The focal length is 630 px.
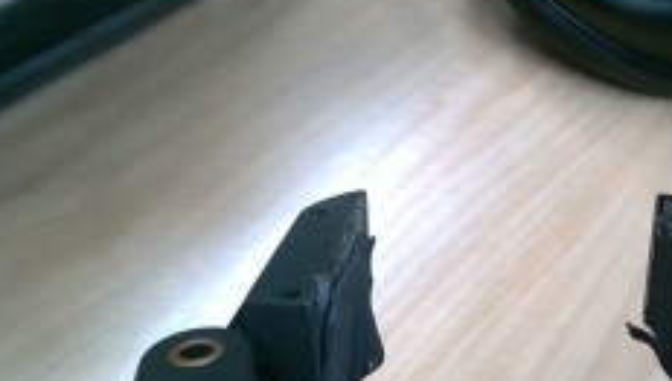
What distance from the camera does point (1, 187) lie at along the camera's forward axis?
0.730ft

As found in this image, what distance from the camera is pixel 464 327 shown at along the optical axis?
0.225 meters

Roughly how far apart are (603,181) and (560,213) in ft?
0.104

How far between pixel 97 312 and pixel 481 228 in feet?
0.455

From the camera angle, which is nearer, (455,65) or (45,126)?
(45,126)

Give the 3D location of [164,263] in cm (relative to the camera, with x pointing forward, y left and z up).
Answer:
(21.9, 5.5, -2.4)

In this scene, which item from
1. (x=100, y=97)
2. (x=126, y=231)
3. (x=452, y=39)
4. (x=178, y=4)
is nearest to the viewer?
(x=126, y=231)

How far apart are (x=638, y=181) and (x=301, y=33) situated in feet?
0.542

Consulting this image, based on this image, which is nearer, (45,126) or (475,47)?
(45,126)

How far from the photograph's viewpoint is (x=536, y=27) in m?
0.283

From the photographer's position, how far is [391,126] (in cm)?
26.3

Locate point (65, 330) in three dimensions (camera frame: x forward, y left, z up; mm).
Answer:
(204, 80, -43)

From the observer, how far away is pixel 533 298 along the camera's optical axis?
23.6 cm

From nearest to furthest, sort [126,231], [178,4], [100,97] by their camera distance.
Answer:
[126,231] → [100,97] → [178,4]

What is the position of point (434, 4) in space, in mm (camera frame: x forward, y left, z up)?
(302, -48, 88)

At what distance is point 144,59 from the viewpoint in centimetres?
25.7

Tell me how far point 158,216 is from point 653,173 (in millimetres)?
216

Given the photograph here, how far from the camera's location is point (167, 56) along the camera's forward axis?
0.259 m

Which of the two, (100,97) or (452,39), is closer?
(100,97)

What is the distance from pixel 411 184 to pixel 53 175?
12.4 centimetres

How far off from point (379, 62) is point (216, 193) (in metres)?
0.094

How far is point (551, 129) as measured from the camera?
0.280m

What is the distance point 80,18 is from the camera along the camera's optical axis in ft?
0.810
